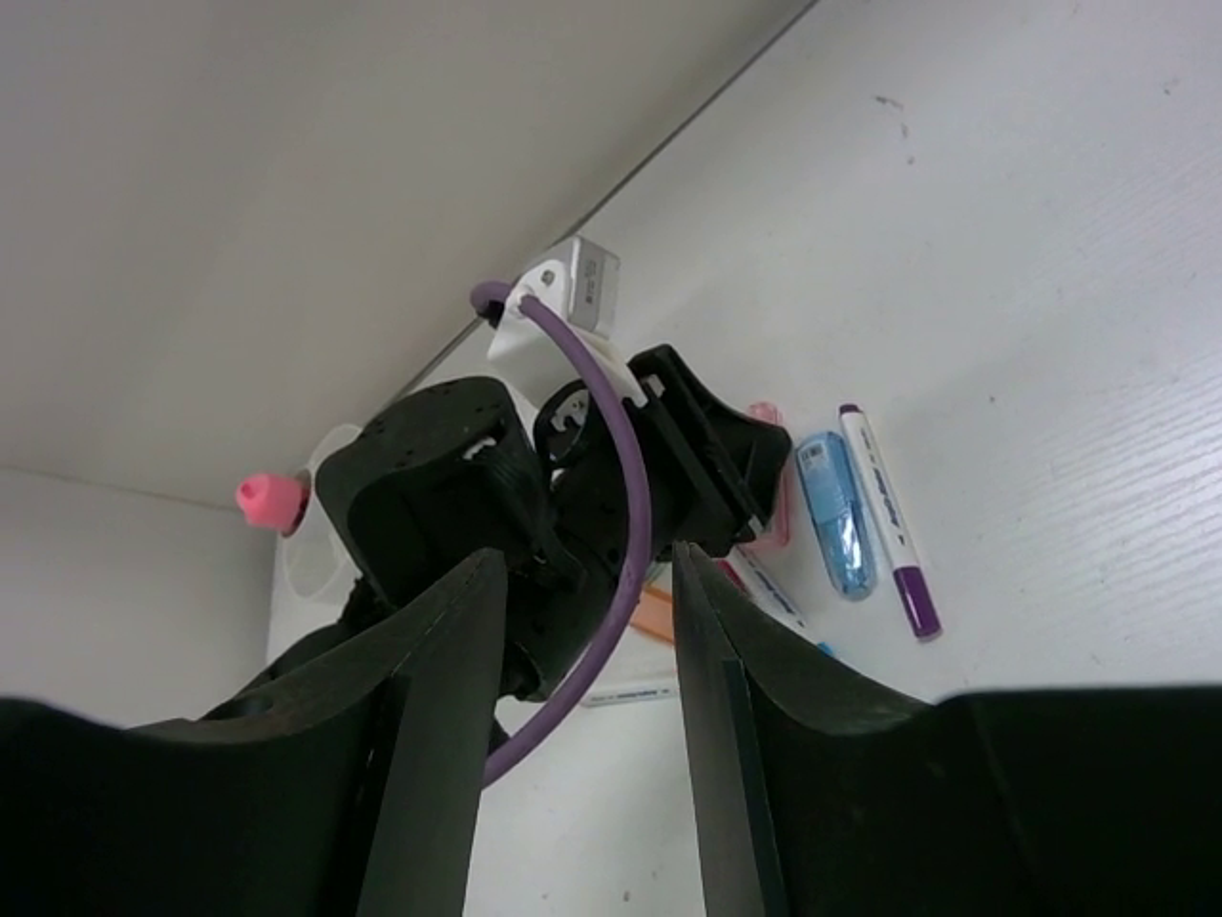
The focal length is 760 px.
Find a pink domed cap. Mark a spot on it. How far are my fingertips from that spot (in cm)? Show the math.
Where the fingertips would meet: at (587, 562), depth ≈ 14.9 cm
Pink domed cap: at (270, 497), depth ≈ 55.9 cm
Forward = object depth − fingertip depth = 55.9 − 14.9 = 41.0 cm
Right of the fingertips ≈ -25.1 cm
Down from the fingertips ≈ 0.6 cm
Total distance = √(forward² + right² + down²) = √(41.0² + (-25.1)² + 0.6²) = 48.1 cm
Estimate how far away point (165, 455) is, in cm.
86.4
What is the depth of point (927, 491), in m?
0.352
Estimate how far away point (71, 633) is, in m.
0.791
